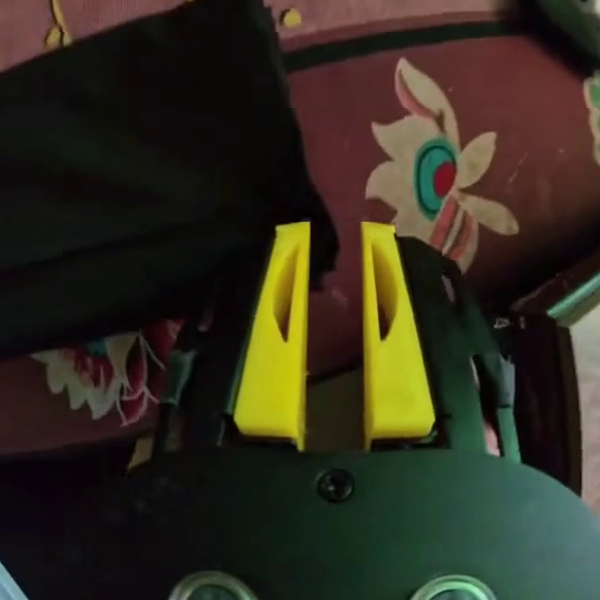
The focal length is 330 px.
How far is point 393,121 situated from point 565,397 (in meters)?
0.279

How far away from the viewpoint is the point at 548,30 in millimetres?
253

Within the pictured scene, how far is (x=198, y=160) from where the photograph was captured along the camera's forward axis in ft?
0.848

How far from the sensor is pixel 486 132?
29.3 cm

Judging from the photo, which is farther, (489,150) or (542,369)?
(489,150)

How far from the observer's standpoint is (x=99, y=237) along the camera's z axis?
0.263 meters

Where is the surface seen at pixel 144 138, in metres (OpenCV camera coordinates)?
(-0.138, -0.132, 0.248)

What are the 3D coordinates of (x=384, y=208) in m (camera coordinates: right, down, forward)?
(0.080, -0.085, 0.300)

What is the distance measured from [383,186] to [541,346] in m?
0.195

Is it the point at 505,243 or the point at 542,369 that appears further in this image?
the point at 505,243

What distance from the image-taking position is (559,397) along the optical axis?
19.2 centimetres

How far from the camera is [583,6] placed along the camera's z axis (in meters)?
0.238

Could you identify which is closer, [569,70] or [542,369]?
[542,369]

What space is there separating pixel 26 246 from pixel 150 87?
18.7cm

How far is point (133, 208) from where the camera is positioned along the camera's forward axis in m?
0.262

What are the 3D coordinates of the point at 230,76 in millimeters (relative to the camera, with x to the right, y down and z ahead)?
(-62, -183, 235)

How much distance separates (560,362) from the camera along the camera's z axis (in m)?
0.182

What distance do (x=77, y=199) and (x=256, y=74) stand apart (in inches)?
7.62

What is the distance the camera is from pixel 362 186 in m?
0.293

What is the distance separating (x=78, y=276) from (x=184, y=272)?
10.1cm

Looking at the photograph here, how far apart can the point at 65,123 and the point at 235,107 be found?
6.46 inches
